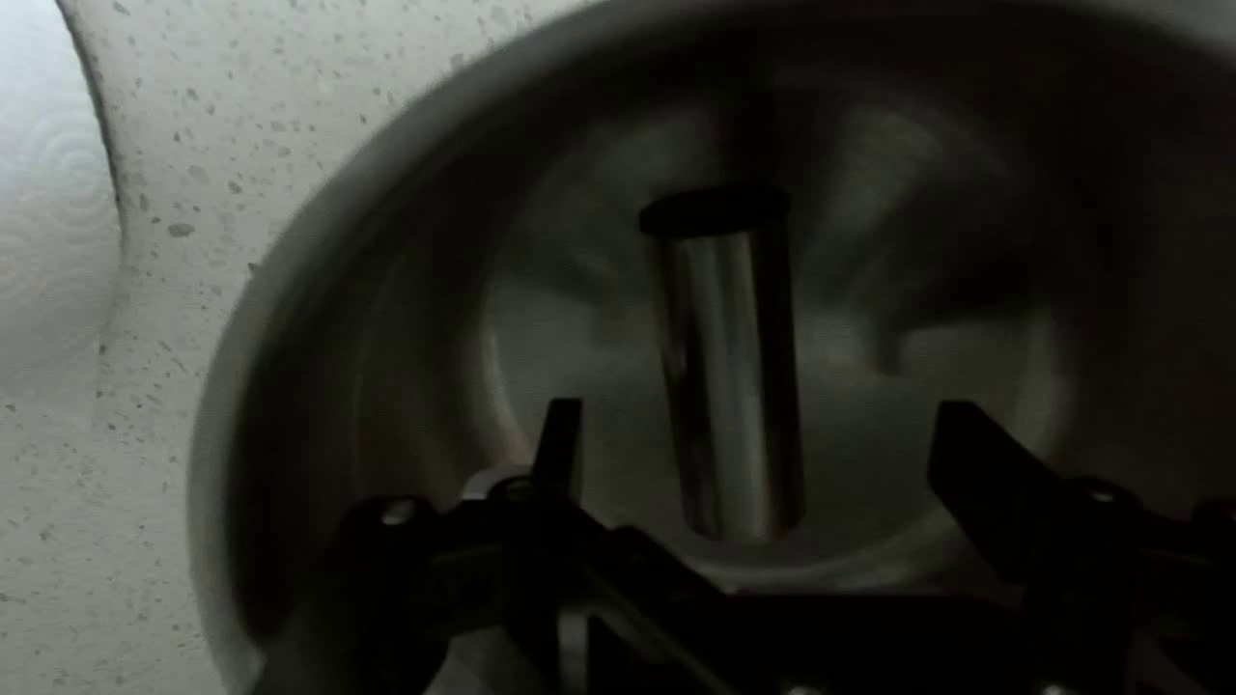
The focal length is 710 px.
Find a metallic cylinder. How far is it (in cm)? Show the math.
Position in the image: (737, 386)
Edge pixels: (712, 187), (732, 542)
Apparent span = sqrt((732 - 712)^2 + (542 - 187)^2) = 356 px
Real span ≈ 8.5 cm
Depth = focal length * real span / apparent span = 710 * 8.5 / 356 = 17.0 cm
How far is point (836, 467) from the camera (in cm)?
19.5
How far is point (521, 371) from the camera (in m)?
0.190
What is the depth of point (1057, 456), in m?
0.177
